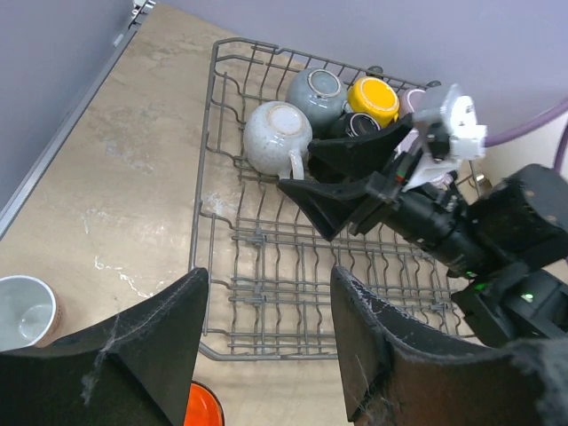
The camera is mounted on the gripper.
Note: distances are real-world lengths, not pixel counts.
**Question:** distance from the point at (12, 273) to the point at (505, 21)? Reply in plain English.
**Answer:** Straight line: 76.2 cm.

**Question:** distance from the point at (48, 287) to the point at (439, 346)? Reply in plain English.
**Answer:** Straight line: 36.1 cm.

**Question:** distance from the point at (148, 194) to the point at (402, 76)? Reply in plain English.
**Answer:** Straight line: 50.0 cm.

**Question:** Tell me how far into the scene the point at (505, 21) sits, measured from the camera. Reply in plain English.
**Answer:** The depth is 53.1 cm.

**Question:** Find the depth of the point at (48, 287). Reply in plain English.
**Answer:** Roughly 31.9 cm from the viewpoint.

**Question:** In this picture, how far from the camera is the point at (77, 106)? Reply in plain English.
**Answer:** Looks like 50.0 cm.

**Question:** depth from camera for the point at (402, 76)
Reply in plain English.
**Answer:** The camera is 64.6 cm from the point at (402, 76).

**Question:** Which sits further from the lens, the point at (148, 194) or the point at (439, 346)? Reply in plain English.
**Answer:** The point at (148, 194) is more distant.

